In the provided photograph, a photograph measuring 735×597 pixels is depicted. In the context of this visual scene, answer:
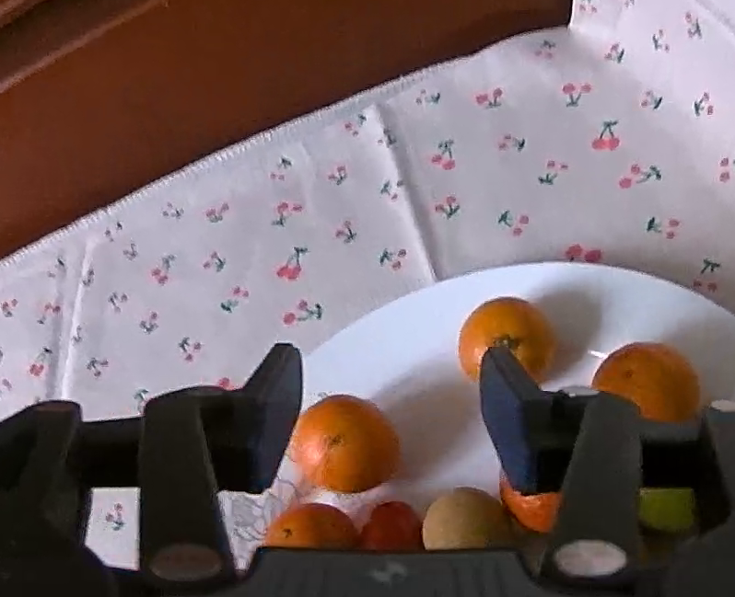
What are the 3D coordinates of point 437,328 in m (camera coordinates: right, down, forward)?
(0.025, 0.011, 0.252)

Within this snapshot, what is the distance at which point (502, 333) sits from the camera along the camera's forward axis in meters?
0.21

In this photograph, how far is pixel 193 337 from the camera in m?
0.31

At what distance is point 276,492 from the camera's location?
23.5 cm

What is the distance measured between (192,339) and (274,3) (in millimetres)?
172

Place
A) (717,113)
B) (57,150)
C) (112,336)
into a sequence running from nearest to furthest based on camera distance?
(717,113) < (112,336) < (57,150)

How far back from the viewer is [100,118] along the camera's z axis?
360 mm

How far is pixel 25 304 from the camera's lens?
0.38 meters

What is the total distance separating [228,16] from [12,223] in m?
0.21

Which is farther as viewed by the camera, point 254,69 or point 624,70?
point 254,69

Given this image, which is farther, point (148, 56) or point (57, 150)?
point (57, 150)

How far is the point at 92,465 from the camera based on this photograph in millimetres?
87

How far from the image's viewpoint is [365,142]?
34.6cm

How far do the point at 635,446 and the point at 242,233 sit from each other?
0.928 ft

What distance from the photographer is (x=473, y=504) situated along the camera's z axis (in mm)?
189

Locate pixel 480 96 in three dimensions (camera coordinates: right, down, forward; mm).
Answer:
(57, -102, 333)

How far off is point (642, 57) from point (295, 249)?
0.19 metres

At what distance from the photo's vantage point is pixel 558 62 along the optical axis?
1.058 ft

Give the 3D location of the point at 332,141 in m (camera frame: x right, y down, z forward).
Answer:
(-0.018, -0.083, 0.355)

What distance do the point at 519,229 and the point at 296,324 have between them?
0.335 feet

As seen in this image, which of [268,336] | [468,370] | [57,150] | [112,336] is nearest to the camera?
[468,370]

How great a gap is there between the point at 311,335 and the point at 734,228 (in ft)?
0.57
